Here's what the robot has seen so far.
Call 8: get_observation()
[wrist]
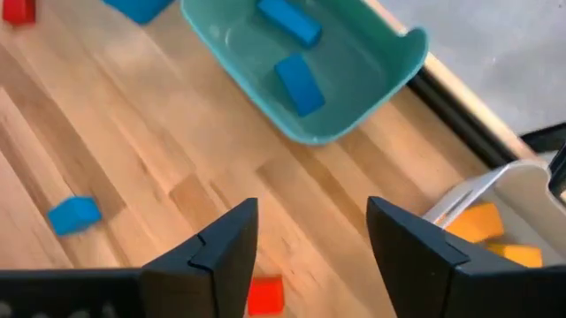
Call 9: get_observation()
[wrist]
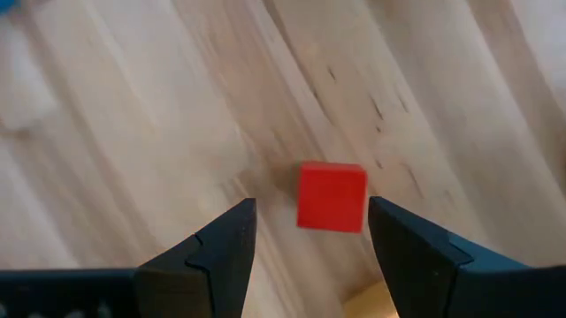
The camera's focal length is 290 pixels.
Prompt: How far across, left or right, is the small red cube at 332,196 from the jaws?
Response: right by 10 mm

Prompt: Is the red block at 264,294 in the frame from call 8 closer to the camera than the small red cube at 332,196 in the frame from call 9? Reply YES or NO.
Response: NO

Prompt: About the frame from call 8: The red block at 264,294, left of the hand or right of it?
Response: left

